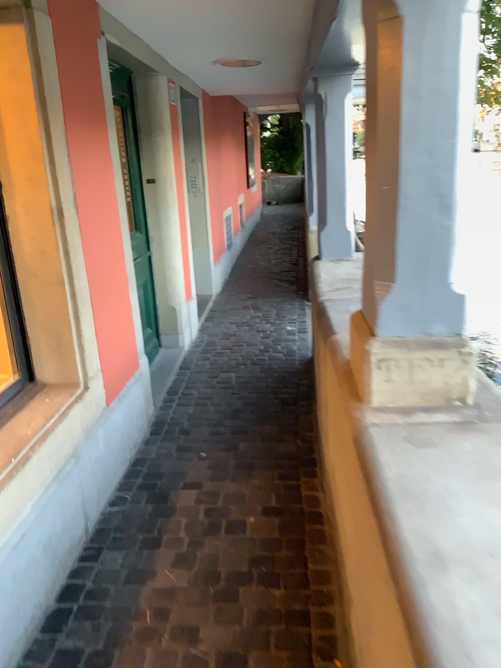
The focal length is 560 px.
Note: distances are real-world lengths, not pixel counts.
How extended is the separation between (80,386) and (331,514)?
3.66 feet

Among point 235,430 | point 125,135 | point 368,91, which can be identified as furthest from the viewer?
point 125,135

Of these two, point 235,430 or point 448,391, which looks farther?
point 235,430

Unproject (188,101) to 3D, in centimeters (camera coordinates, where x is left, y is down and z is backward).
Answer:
(53, -192, -475)

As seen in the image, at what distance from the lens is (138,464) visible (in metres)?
2.66

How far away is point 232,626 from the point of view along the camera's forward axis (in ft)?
5.58

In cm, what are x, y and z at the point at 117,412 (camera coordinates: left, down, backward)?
(61, 40, -258)

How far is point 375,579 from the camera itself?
4.38 ft

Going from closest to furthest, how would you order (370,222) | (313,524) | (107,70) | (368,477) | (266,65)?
(368,477) → (370,222) → (313,524) → (107,70) → (266,65)

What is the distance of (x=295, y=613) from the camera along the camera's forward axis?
1.74m

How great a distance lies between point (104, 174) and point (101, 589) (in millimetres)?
1702

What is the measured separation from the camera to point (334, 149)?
11.5 feet

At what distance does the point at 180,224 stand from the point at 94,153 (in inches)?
77.9

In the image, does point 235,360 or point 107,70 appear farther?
point 235,360

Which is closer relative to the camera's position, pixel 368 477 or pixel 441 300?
pixel 368 477

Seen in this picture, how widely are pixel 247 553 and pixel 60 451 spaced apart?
2.52ft

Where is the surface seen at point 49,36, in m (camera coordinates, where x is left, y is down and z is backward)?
(0.71, -1.02, -1.96)

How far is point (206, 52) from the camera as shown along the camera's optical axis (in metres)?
3.62

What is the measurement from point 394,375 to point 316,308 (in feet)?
3.66

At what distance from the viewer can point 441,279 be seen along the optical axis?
4.72 ft

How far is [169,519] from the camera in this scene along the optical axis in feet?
7.34

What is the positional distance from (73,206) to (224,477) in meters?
1.34

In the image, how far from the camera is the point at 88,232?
2.32 metres
